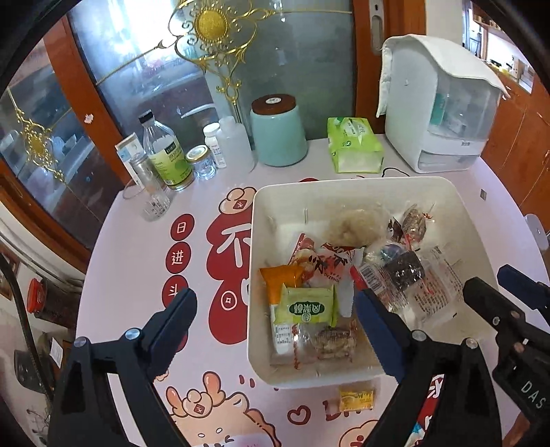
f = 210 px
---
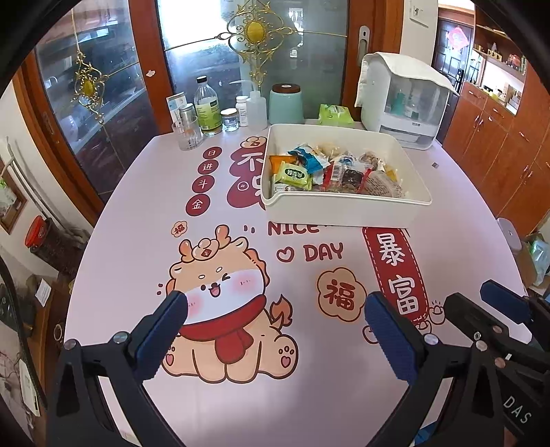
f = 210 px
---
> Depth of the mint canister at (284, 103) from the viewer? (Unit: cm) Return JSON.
{"result_cm": 53.7}
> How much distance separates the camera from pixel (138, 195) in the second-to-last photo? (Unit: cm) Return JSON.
{"result_cm": 46.3}
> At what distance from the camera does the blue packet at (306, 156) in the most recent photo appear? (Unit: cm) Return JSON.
{"result_cm": 37.4}
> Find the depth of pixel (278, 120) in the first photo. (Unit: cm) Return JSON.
{"result_cm": 34.6}
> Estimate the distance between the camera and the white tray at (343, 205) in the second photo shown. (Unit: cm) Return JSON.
{"result_cm": 32.9}
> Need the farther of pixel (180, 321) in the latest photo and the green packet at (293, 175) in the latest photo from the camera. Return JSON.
{"result": "green packet at (293, 175) in the latest photo"}
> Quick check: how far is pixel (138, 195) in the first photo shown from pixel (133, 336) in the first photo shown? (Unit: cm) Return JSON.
{"result_cm": 51.7}
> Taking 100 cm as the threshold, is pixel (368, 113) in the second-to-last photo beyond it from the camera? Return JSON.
{"result": false}
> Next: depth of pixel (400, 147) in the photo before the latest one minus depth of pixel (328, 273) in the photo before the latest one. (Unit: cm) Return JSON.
{"result_cm": 14.5}
